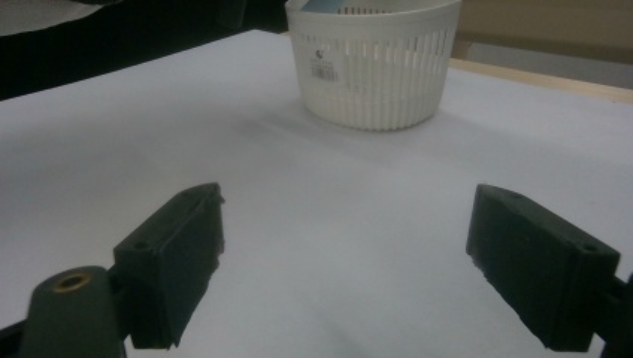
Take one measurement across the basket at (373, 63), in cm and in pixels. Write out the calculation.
Actual size ≈ 13.4 cm
Edges: (296, 65), (447, 65)
Size in the image = 447 − 296 = 151 px
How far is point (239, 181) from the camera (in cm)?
26.1
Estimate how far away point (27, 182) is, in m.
0.282
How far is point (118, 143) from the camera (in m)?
0.324
